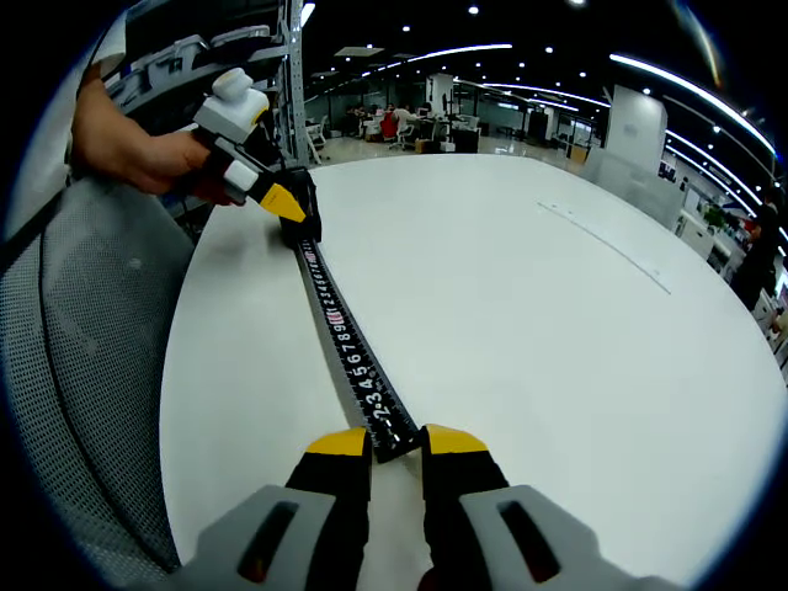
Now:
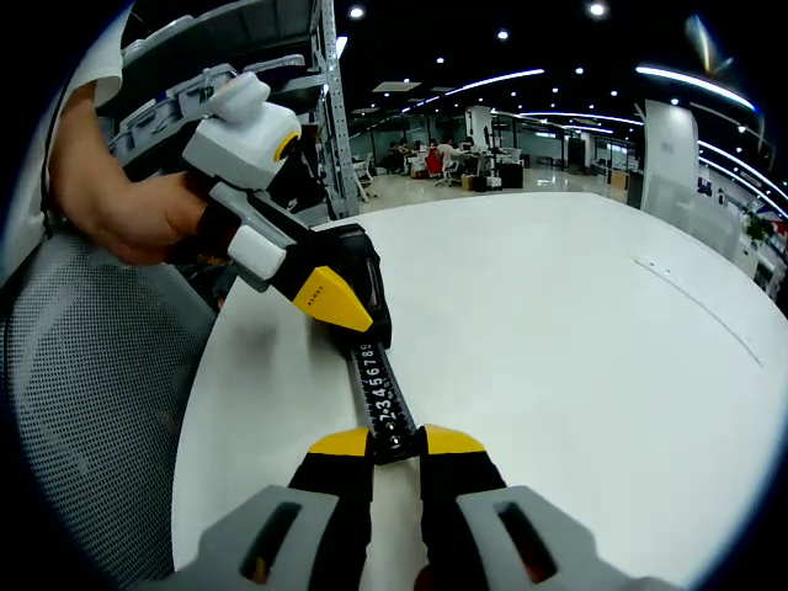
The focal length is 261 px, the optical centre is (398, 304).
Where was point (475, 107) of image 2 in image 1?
[438, 75]
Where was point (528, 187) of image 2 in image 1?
[483, 153]
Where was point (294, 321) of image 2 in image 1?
[256, 238]
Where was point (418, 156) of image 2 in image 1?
[373, 120]
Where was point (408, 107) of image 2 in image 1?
[368, 72]
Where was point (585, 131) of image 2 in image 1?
[549, 106]
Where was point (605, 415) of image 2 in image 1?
[462, 278]
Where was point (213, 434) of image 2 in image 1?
[199, 305]
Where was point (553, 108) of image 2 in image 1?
[518, 82]
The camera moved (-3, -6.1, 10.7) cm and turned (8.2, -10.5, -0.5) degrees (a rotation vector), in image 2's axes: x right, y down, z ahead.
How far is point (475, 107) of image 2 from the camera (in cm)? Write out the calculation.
In image 1: (438, 75)
Lens distortion: too large to triangulate
Estimated depth ≈ 468.1 cm
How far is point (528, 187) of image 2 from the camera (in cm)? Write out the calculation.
In image 1: (483, 153)
Lens distortion: too large to triangulate
Estimated depth ≈ 368.3 cm
